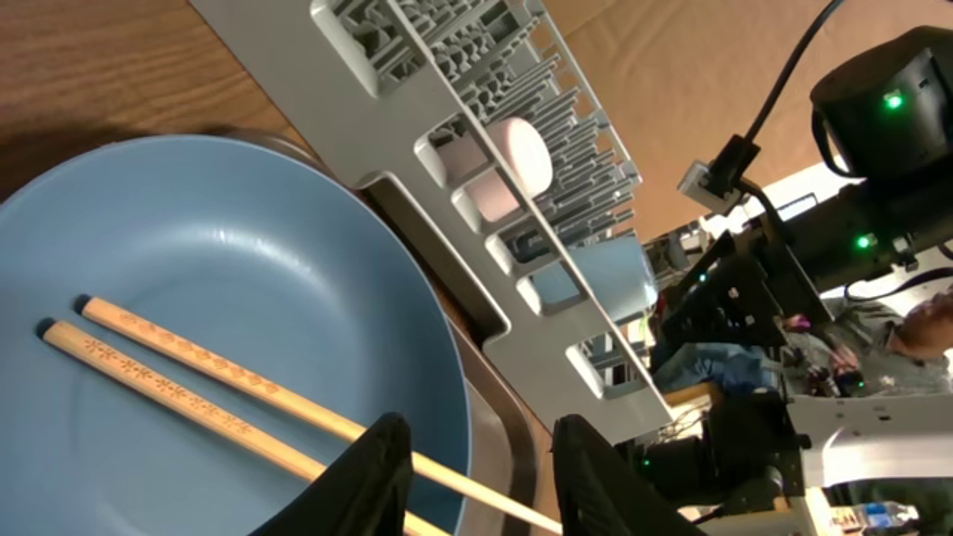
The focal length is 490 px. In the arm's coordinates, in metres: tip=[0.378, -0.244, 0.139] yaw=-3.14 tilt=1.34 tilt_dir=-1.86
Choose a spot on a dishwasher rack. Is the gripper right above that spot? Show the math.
Dishwasher rack: pixel (368, 116)
Spot straight below the gripper: below the image
Error right in the image ≈ 0.005 m
Error up in the image ≈ 0.230 m
Image right, in the arm's axes = (cos(yaw), sin(yaw)) = (cos(-3.14), sin(-3.14)) = (-1.000, -0.002)
Image up, in the arm's axes = (-sin(yaw), cos(yaw)) = (0.002, -1.000)
Move = error right × image right + error up × image up = 0.005 × (-1.000, -0.002) + 0.230 × (0.002, -1.000) = (-0.005, -0.230) m
Goal = tip + move = (0.378, -0.244) + (-0.005, -0.230) = (0.373, -0.474) m
Distance to move = √((-0.005)² + (-0.230)²) = 0.230 m
Lined up (within 0.02 m)? 0.230 ≥ 0.02, so no
